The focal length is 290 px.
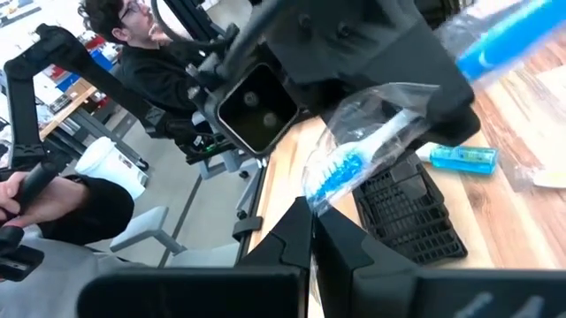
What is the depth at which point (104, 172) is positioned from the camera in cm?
262.2

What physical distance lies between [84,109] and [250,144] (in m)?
3.554

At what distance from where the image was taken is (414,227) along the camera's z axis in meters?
0.315

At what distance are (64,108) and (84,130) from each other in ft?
2.106

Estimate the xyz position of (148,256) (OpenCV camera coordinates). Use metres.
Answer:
(-0.996, 0.708, 2.089)

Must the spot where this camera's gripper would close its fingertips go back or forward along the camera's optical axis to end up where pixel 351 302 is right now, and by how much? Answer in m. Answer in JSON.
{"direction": "back", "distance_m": 0.050}

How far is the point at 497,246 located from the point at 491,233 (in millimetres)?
15

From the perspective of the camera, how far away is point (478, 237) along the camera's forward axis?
299 mm

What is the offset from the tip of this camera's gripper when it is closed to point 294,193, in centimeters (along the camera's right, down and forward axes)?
(0.9, 4.0, 38.6)

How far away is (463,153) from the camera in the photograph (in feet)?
1.155

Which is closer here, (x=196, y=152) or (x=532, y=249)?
(x=532, y=249)

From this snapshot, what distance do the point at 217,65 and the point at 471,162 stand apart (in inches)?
12.72

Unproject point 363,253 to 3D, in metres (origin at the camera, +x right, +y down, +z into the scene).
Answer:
(0.018, 0.021, 0.063)

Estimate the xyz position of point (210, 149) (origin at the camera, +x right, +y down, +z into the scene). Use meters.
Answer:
(-0.193, -0.028, 0.759)

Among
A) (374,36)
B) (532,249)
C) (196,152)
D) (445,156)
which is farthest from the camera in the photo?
(196,152)

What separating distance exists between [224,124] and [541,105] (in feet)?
1.359

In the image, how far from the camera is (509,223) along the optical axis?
0.292m

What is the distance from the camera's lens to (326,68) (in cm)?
12.0

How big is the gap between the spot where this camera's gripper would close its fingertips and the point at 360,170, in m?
0.028

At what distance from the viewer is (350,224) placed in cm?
7.9

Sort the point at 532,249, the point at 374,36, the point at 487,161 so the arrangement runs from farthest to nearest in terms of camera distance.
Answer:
the point at 487,161 > the point at 532,249 > the point at 374,36

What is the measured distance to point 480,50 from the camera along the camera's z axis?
0.079 meters

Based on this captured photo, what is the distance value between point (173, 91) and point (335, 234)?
2.312 feet

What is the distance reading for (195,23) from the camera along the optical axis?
1.681ft

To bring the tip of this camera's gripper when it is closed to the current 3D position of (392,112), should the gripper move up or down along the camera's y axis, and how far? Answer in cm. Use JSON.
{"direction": "up", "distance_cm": 3.4}

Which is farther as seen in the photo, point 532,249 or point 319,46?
point 532,249

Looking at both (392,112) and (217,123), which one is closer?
(392,112)
